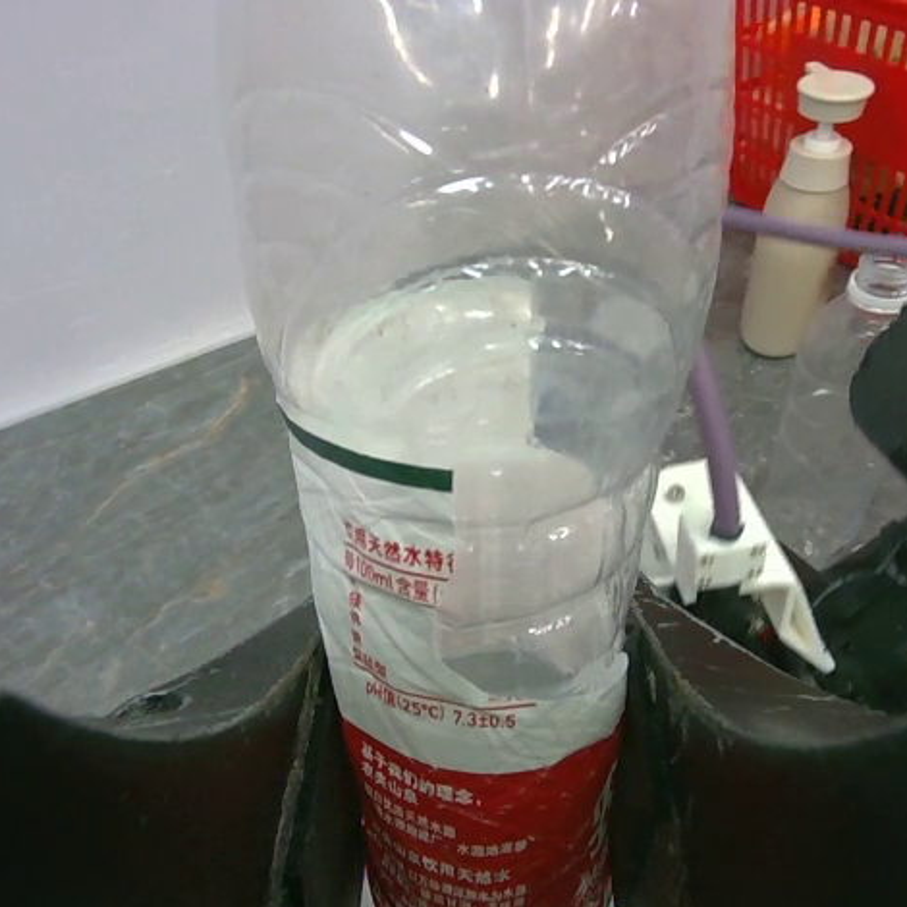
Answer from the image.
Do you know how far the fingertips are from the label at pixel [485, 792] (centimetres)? 6.6 centimetres
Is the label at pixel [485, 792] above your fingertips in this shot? no
